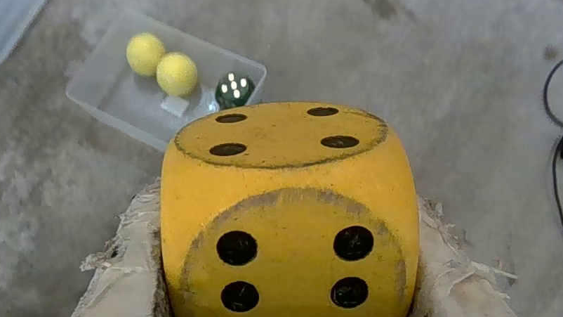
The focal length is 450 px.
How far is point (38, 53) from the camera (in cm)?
81.2
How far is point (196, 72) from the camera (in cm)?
73.4
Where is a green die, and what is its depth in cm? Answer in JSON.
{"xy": [234, 88], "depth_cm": 70.9}
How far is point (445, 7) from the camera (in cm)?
77.9
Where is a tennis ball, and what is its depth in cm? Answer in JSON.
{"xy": [144, 46], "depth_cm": 72.9}
